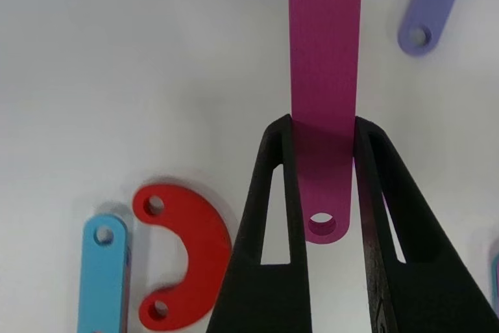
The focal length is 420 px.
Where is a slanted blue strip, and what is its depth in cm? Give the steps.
Location: (104, 280)
Opposite edges: (79, 294), (125, 297)
Apparent span = √((125 - 79)² + (297 - 294)²) = 46 px
Real span ≈ 2.1 cm
Depth = focal length × real span / apparent span = 420 × 2.1 / 46 = 19.2 cm
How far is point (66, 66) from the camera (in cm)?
20.3
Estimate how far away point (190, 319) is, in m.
0.199
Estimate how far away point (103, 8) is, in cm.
20.2
